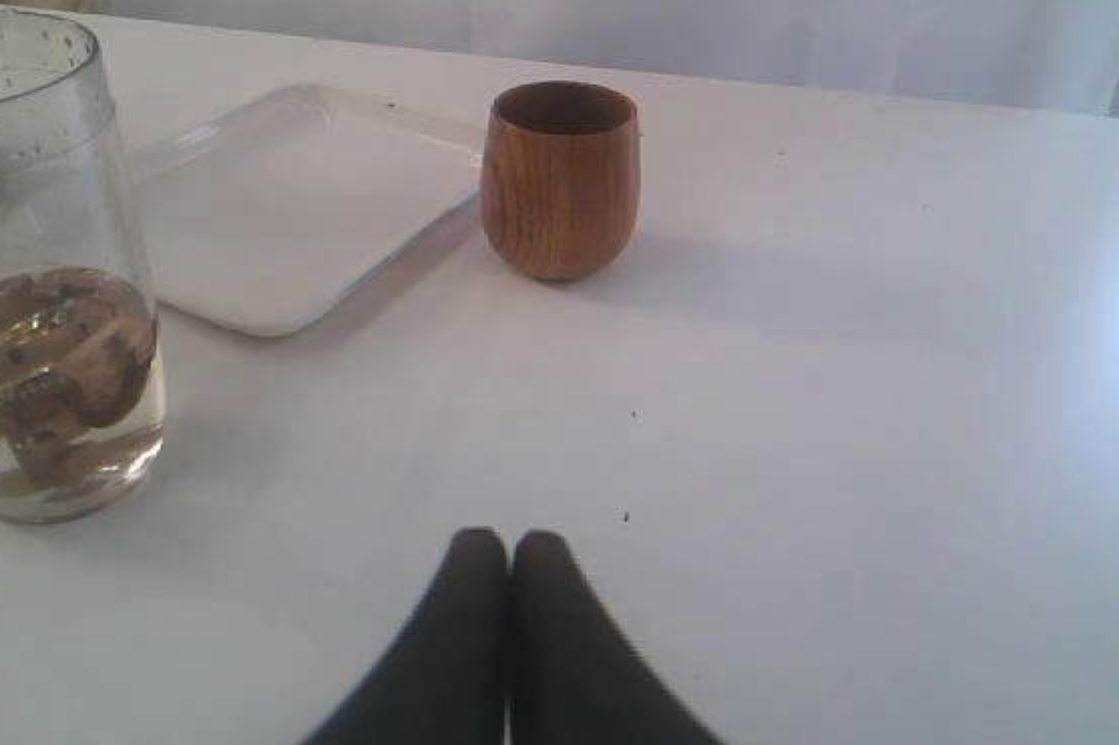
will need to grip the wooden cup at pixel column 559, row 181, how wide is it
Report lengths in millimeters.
72 mm wide.

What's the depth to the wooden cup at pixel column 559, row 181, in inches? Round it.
About 17 in.

